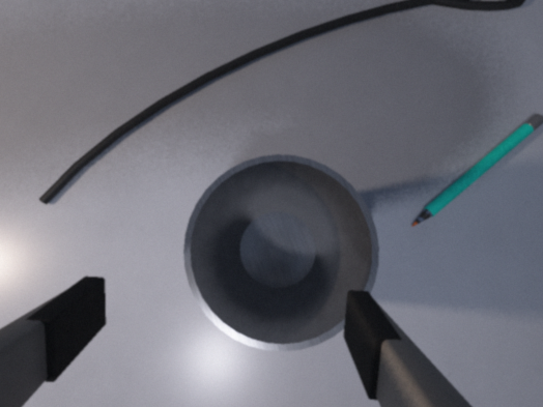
the cup at <280, 252> depth estimate = 25.6 centimetres
the pen at <480, 168> depth (from camera) = 25.8 centimetres
proximity winner the spot at <324, 223> vs the spot at <396, 236> = The spot at <324, 223>
camera-to-spot at <77, 33> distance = 28.3 centimetres
est. distance the cup at <280, 252> to the spot at <77, 33> = 24.0 centimetres
depth at the spot at <338, 161> = 26.8 centimetres
the spot at <542, 175> camera distance = 26.6 centimetres
